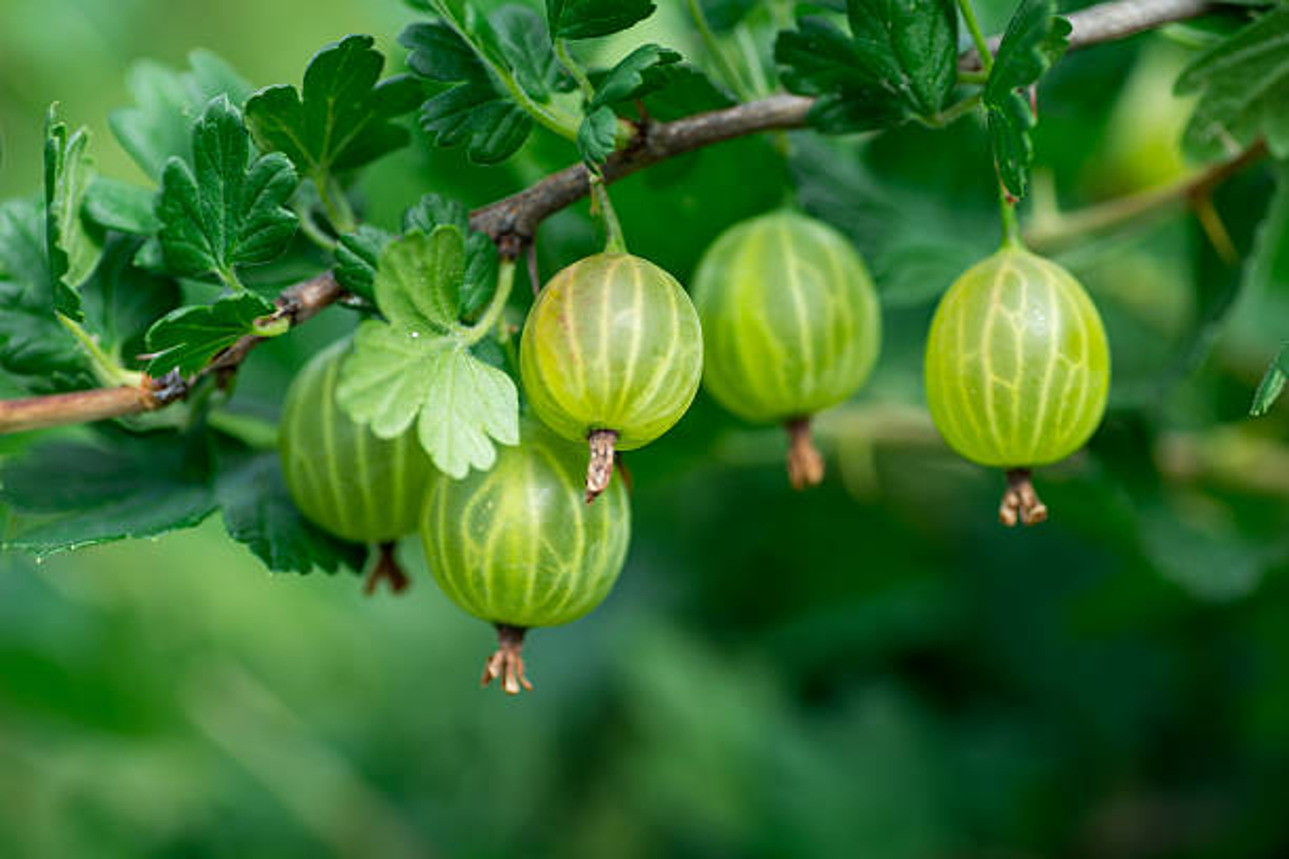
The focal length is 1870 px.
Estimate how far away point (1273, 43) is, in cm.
18.8
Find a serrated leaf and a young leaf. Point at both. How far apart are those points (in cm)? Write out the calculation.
Serrated leaf: pixel (66, 213), depth ≈ 17.6 cm
Young leaf: pixel (428, 361), depth ≈ 16.1 cm
Offset in the image plane ≈ 3.9 cm
Depth offset = 17.6 − 16.1 = 1.5 cm
Straight-line distance = √(offset in the image plane² + depth offset²) = √(3.9² + 1.5²) = 4.2 cm
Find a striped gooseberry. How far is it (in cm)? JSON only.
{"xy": [1016, 369], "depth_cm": 17.3}
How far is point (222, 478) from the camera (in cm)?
19.9
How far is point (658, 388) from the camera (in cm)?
16.4
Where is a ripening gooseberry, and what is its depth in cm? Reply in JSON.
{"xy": [786, 325], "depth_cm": 19.3}
